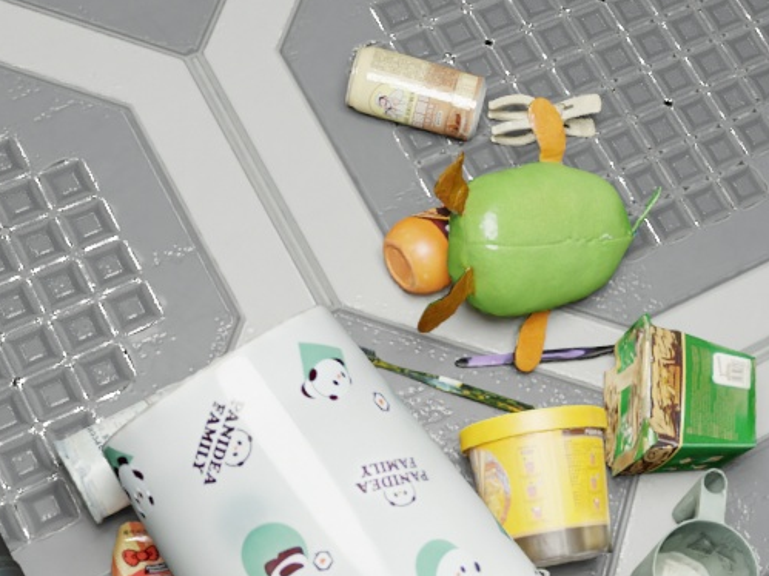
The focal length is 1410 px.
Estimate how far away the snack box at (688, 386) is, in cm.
116.2
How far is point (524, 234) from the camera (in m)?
1.12
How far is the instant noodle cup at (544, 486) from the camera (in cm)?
111.5
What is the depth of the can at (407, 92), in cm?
124.5
